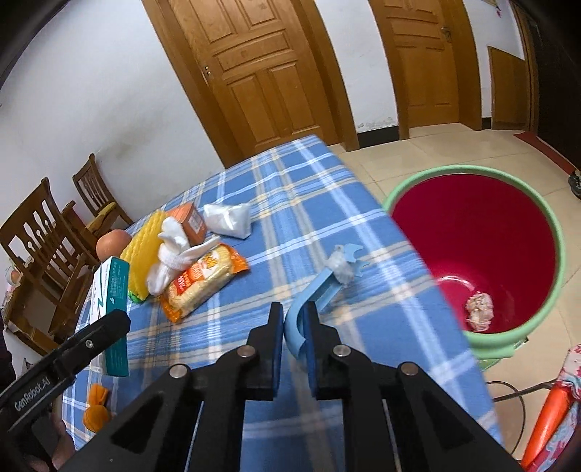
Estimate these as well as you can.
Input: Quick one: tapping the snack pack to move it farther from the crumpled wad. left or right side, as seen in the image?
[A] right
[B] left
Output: A
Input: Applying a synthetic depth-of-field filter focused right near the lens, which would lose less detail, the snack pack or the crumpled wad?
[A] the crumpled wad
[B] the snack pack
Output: B
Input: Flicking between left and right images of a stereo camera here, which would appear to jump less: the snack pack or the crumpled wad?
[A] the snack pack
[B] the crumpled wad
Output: B
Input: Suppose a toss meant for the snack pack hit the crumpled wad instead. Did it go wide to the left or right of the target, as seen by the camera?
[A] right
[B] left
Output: A
